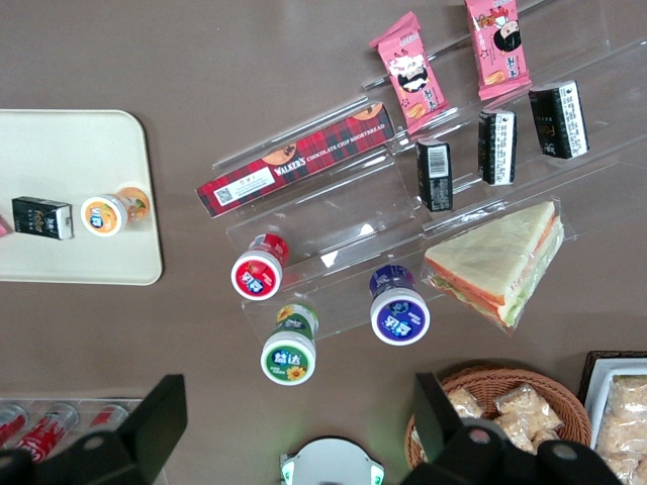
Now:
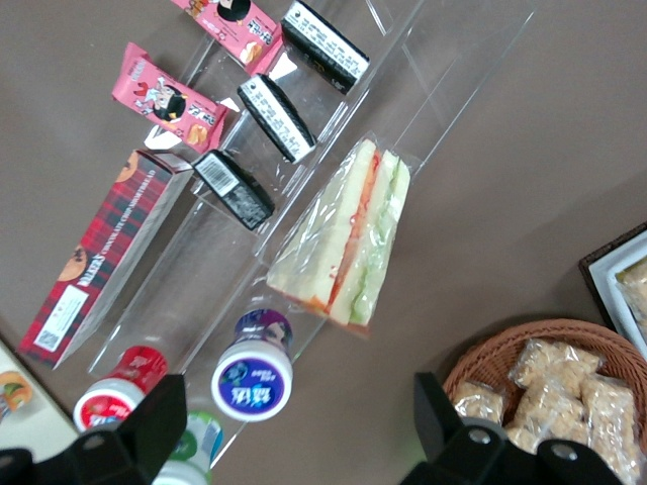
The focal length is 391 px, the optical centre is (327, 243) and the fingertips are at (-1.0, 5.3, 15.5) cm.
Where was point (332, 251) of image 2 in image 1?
[517, 271]
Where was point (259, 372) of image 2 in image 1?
[413, 315]
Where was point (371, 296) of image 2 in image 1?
[518, 311]
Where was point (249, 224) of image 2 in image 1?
[432, 207]
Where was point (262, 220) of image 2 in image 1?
[442, 209]
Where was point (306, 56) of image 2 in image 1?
[548, 118]
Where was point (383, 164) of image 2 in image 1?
[555, 225]
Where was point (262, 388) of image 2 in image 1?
[406, 326]
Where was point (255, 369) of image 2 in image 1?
[411, 311]
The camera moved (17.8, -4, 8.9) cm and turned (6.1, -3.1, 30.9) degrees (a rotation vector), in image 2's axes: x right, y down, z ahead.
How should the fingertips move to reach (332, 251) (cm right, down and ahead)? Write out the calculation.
Same point in image 1: (517, 271)
Lens distortion: small
Corrected for the turn = (517, 271) rotated by (-6.1, 3.1, -30.9) degrees = (541, 202)
Shift in x = 541 − 332 = 209 px
Pixels from centre = 541 − 327 = 214 px
Depth = (focal length × move right − pixels from centre × move ahead) ÷ shift = (391 × 17.8 − 214 × 8.9) ÷ 209 = (6959.8 − 1904.6) ÷ 209 = 5055.2 ÷ 209 = 24.2 cm
Right of the camera = (x − centre x) × depth ÷ focal length = (332 − 327) × 24.2 ÷ 391 = 0.3 cm
Down from the camera = (y − centre y) × depth ÷ focal length = (251 − 243) × 24.2 ÷ 391 = 0.5 cm
From the fingertips = (right, down, depth) − fingertips = (0.3, 0.5, 24.2) − (-1.0, 5.3, 15.5) = (1.3, -4.8, 8.7) cm
Between the fingers? no
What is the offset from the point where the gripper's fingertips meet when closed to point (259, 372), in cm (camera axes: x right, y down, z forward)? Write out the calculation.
Same point in image 1: (413, 315)
Lens distortion: small
Corrected for the turn = (413, 315) rotated by (-6.1, 3.1, -30.9) degrees = (473, 296)
Shift in x = 473 − 259 = 214 px
Pixels from centre = 473 − 327 = 146 px
Depth = (focal length × move right − pixels from centre × move ahead) ÷ shift = (391 × 17.8 − 146 × 8.9) ÷ 214 = (6959.8 − 1299.4) ÷ 214 = 5660.4 ÷ 214 = 26.5 cm
Right of the camera = (x − centre x) × depth ÷ focal length = (259 − 327) × 26.5 ÷ 391 = -4.6 cm
Down from the camera = (y − centre y) × depth ÷ focal length = (372 − 243) × 26.5 ÷ 391 = 8.7 cm
From the fingertips = (right, down, depth) − fingertips = (-4.6, 8.7, 26.5) − (-1.0, 5.3, 15.5) = (-3.6, 3.4, 11.0) cm
Between the fingers? no
